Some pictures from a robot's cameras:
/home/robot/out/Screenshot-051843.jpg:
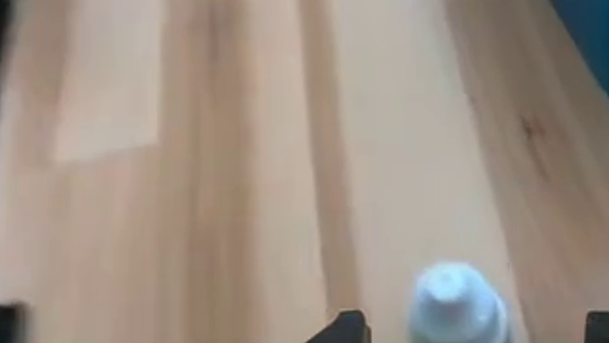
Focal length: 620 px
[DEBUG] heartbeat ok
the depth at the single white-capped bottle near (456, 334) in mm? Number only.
94
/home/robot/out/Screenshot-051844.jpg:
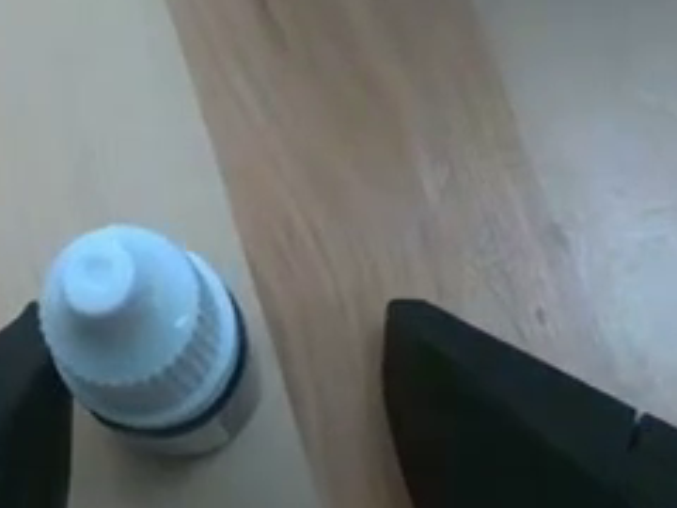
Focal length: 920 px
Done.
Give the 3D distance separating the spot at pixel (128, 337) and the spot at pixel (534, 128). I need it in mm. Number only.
71
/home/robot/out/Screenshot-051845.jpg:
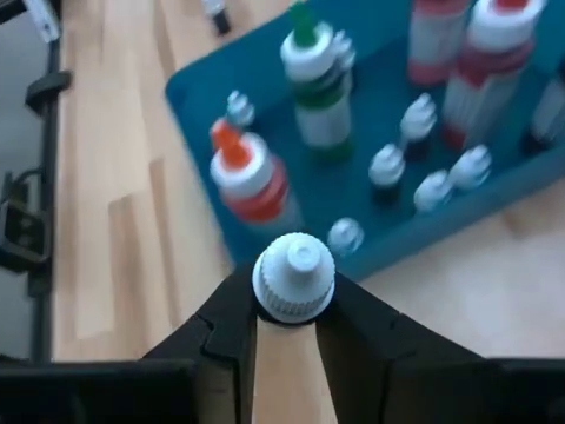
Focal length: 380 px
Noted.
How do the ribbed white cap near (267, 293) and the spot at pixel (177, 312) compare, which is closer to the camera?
ribbed white cap near (267, 293)
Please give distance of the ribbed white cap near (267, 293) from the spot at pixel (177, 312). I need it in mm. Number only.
199
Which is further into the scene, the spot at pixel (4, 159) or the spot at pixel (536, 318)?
spot at pixel (4, 159)
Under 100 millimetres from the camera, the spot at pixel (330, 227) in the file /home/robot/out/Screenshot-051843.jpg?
No.
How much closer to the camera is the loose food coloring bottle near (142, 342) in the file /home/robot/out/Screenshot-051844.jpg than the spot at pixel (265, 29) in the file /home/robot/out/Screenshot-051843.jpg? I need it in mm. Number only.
126
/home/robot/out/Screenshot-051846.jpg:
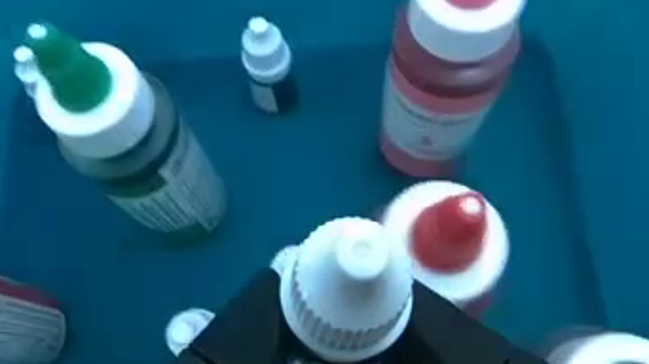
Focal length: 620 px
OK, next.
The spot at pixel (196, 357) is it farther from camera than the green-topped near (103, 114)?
No.
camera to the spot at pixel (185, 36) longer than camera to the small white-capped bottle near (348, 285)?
Yes.
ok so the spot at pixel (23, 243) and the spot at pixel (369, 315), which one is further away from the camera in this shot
spot at pixel (23, 243)
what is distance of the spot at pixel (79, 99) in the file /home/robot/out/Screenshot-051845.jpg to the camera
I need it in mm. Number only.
395
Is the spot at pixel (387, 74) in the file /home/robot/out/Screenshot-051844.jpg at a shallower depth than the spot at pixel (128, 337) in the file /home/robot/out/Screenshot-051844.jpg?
No.
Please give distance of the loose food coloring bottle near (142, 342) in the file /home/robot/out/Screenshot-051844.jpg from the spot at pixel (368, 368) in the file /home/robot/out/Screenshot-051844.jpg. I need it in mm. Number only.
48
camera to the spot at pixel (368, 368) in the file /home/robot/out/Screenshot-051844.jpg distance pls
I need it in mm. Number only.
117
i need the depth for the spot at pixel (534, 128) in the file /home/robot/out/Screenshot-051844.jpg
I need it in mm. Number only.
126
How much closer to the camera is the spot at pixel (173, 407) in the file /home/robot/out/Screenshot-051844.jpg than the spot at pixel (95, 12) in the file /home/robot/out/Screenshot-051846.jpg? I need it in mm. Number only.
152
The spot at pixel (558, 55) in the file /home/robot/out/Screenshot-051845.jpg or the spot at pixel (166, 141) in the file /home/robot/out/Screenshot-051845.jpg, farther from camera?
spot at pixel (166, 141) in the file /home/robot/out/Screenshot-051845.jpg
